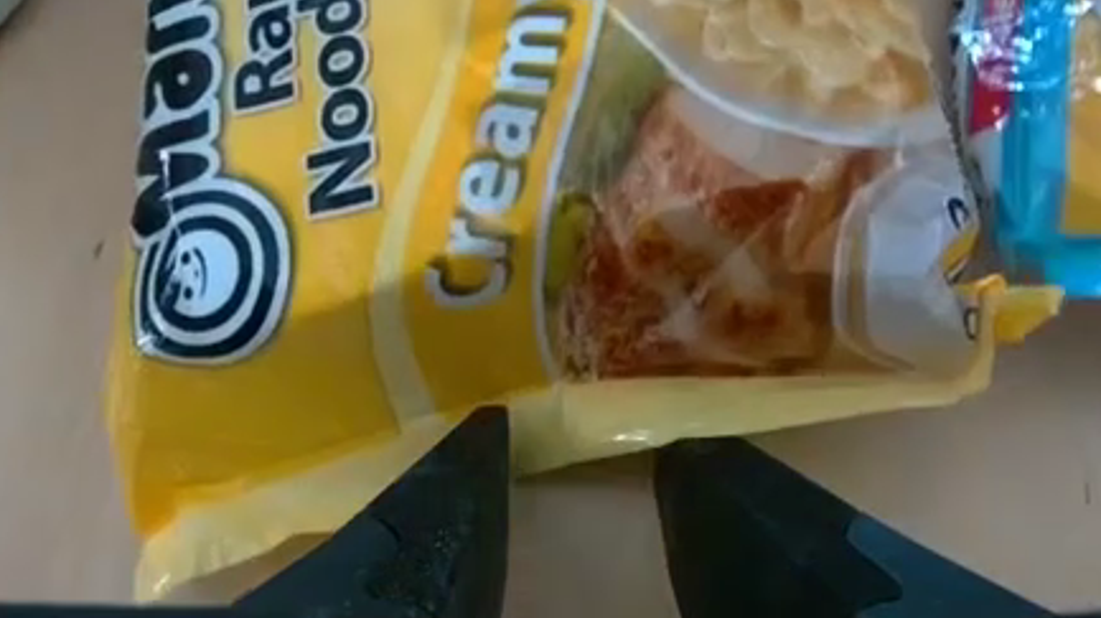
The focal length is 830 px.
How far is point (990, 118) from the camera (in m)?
0.110
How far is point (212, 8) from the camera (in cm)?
10.8
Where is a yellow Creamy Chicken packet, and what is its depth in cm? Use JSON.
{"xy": [550, 161], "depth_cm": 9.4}
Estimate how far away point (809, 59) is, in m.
0.097
